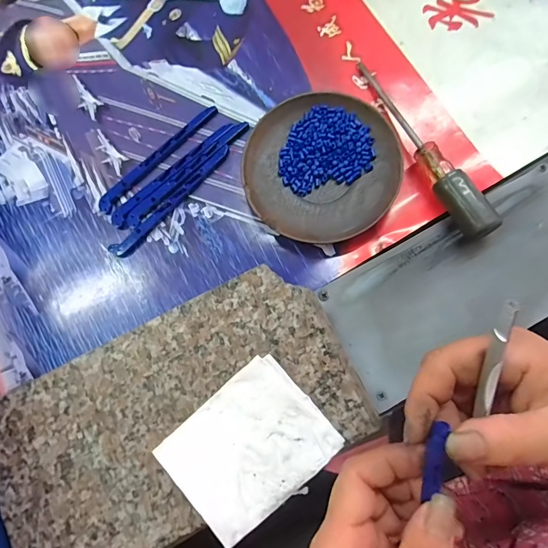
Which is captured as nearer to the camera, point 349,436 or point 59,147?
point 349,436

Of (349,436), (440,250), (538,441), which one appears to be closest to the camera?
(538,441)

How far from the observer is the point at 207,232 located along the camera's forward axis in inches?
11.50

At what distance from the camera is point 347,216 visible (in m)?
0.276

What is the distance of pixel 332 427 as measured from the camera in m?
0.238

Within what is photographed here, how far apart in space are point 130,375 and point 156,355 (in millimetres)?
22

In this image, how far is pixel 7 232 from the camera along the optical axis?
0.304m

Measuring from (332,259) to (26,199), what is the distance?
0.252 meters

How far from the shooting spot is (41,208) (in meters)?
0.305

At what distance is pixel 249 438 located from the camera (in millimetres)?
240

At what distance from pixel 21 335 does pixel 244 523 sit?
0.212 meters

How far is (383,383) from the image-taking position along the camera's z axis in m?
0.257

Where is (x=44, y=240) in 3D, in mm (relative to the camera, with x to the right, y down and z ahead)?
(-183, -27, 301)

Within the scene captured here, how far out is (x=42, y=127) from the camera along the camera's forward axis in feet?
1.041

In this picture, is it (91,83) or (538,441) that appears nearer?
(538,441)

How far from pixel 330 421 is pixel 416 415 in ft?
0.235

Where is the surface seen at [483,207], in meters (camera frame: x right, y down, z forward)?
(0.139, -0.044, 0.250)

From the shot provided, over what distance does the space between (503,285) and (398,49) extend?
0.205m

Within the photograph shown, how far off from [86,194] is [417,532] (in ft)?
1.032

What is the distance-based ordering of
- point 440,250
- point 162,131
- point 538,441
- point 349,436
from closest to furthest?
point 538,441
point 349,436
point 440,250
point 162,131

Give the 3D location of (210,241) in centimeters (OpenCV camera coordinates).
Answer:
(-4.9, -2.5, 29.0)

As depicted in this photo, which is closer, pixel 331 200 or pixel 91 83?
pixel 331 200

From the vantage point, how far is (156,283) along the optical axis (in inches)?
11.38
